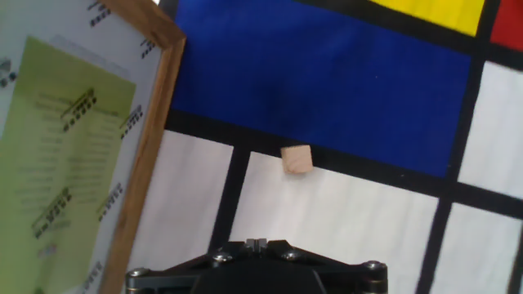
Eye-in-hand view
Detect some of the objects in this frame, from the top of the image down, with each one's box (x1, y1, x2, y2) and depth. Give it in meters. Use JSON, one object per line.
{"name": "wooden picture frame", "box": [99, 0, 186, 294], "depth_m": 0.329}
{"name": "small wooden cube", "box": [281, 145, 313, 174], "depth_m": 0.417}

